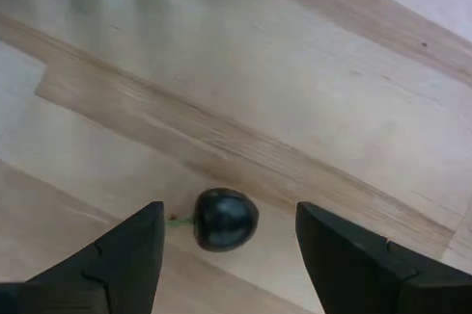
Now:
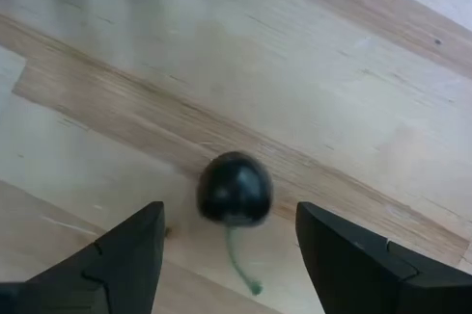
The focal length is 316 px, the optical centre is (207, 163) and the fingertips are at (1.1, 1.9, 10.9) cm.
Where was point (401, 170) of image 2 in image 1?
[388, 164]
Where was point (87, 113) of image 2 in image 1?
[101, 113]
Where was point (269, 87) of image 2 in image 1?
[266, 88]
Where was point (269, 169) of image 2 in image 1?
[265, 164]
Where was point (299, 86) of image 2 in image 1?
[293, 87]
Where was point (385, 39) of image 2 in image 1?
[374, 42]
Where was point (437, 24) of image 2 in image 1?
[424, 28]
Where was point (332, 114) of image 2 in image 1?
[323, 112]
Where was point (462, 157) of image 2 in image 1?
[447, 152]
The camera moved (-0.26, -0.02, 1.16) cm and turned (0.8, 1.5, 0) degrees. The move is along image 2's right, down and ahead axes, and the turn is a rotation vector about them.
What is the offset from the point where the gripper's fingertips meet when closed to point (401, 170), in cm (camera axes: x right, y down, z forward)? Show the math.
In image 1: (388, 164)
Lens distortion: small
With the camera's turn undone = (388, 164) rotated by (-0.8, -1.5, 0) degrees = (377, 168)
Parallax in x = 377 − 401 = -24 px
Pixels from centre = 377 − 207 = 170 px
Depth = (focal length × move right − pixels from centre × move ahead) ÷ parallax = (316 × (-0.26) − 170 × 1.16) ÷ (-24) = (-82.16 − 197.2) ÷ (-24) = -279.36 ÷ (-24) = 11.6 cm
Right of the camera = (x − centre x) × depth ÷ focal length = (401 − 207) × 11.6 ÷ 316 = 7.1 cm
Down from the camera = (y − centre y) × depth ÷ focal length = (170 − 163) × 11.6 ÷ 316 = 0.3 cm
From the fingertips = (right, down, depth) − fingertips = (7.1, 0.3, 11.6) − (1.1, 1.9, 10.9) = (6.0, -1.6, 0.7) cm
Between the fingers? no
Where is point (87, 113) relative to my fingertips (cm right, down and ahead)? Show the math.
In image 1: (101, 113)
Lens distortion: small
With the camera's turn undone = (101, 113) rotated by (-0.8, -1.5, 0) degrees = (92, 117)
Parallax in x = 92 − 87 = 5 px, too small to triangulate
Depth by eye ≈ 11.5 cm
Right of the camera = (x − centre x) × depth ÷ focal length = (87 − 207) × 11.5 ÷ 316 = -4.4 cm
Down from the camera = (y − centre y) × depth ÷ focal length = (113 − 163) × 11.5 ÷ 316 = -1.8 cm
From the fingertips = (right, down, depth) − fingertips = (-4.4, -1.8, 11.5) − (1.1, 1.9, 10.9) = (-5.5, -3.7, 0.6) cm
Between the fingers? no
